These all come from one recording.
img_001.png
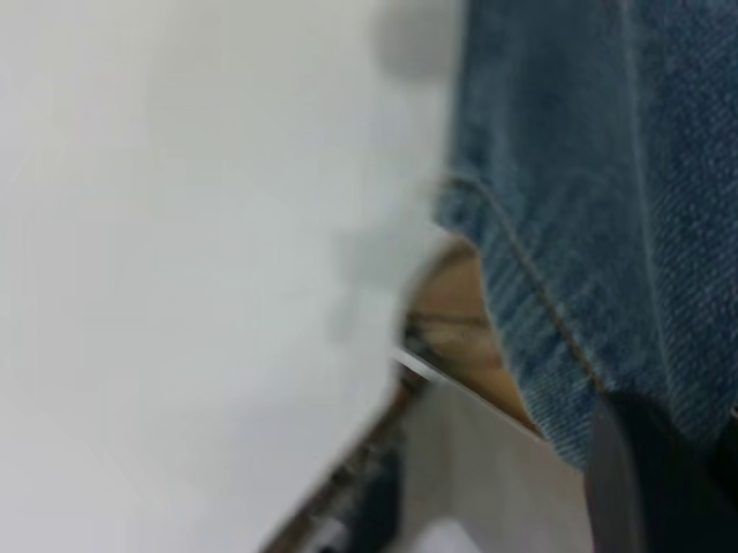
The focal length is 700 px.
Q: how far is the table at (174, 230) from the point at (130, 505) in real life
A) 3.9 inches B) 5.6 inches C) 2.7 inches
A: B)
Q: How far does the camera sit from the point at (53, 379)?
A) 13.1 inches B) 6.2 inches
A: A)
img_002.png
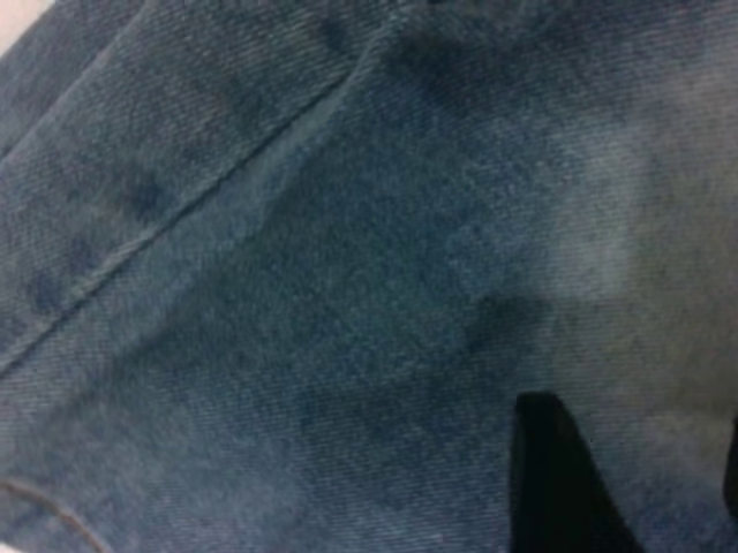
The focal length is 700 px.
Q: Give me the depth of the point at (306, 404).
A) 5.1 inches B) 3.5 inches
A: A)
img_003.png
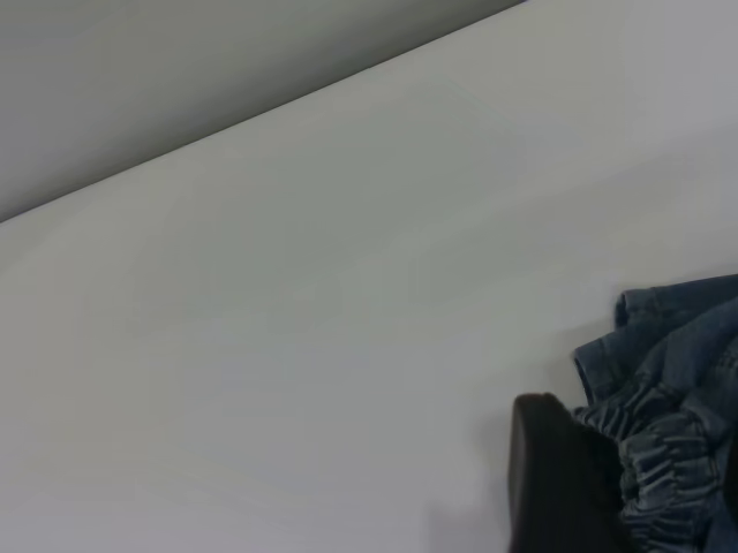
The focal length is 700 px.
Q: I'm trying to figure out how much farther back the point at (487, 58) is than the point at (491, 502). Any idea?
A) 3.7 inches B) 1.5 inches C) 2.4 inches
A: A)
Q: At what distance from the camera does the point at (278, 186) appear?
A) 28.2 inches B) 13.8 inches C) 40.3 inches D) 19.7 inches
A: D)
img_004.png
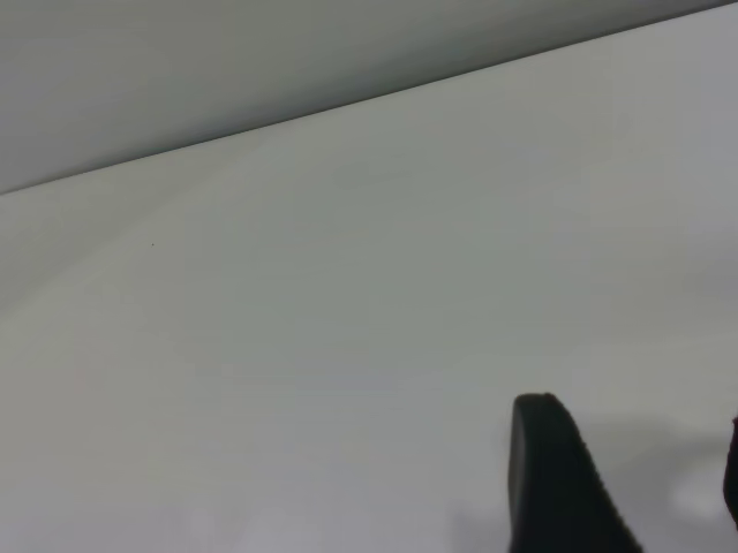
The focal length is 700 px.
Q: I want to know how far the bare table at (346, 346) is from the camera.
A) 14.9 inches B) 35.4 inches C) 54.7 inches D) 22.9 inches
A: A)
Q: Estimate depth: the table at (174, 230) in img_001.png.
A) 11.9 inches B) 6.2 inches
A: A)
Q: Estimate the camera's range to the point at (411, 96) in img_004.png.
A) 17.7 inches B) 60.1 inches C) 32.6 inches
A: A)
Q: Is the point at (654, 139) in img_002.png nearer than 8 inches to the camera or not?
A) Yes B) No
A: A)
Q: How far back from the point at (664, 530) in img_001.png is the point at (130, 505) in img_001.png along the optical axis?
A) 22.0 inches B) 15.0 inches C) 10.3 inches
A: C)
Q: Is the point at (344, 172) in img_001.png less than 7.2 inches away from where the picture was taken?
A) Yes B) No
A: B)
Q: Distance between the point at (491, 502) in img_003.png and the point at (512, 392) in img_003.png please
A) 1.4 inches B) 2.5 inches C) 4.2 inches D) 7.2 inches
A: B)
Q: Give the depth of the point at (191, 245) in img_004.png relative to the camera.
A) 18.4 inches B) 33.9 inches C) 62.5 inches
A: A)
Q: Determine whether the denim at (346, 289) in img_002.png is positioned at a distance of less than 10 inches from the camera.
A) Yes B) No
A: A)
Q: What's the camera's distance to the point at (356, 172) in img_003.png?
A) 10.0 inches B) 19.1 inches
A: B)
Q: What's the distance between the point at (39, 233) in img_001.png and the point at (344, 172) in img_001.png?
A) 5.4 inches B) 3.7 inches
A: A)
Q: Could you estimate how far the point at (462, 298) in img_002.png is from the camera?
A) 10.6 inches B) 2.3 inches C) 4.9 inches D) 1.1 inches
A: C)
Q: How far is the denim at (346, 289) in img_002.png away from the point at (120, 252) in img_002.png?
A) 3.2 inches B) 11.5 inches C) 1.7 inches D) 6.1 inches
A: C)
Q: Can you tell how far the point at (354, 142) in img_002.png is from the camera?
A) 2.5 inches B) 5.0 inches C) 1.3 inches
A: B)
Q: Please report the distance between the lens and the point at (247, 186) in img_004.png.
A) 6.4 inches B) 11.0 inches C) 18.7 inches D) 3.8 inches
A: C)
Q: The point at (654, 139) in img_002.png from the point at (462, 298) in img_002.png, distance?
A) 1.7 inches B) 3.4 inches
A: A)
